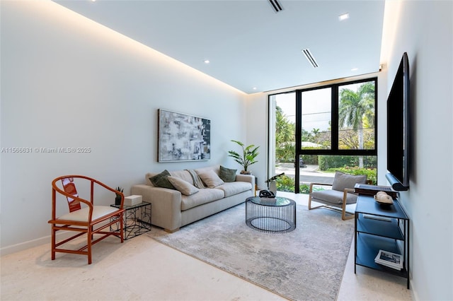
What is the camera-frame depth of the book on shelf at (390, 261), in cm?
191.4
